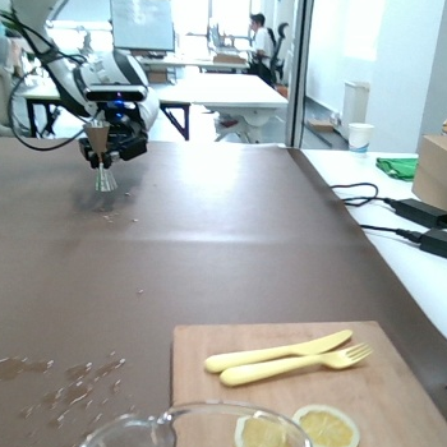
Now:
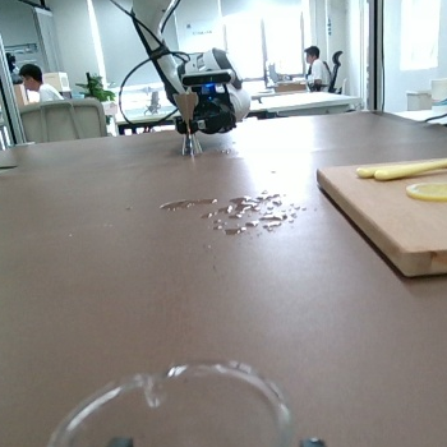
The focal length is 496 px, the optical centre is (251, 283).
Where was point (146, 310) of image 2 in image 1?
out of view
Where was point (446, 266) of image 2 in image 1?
out of view
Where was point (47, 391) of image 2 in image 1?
out of view
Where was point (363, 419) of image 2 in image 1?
out of view
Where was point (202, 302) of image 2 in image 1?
out of view
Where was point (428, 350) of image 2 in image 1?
out of view
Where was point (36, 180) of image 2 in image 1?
out of view
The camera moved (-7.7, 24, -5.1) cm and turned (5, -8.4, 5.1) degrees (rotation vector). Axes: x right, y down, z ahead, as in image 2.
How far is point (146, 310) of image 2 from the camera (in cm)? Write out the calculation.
Match in image 1: out of view, so can't triangulate
Depth by eye ≈ 30.4 cm
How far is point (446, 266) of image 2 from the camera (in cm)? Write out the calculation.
Match in image 1: out of view, so can't triangulate
Depth by eye ≈ 30.7 cm
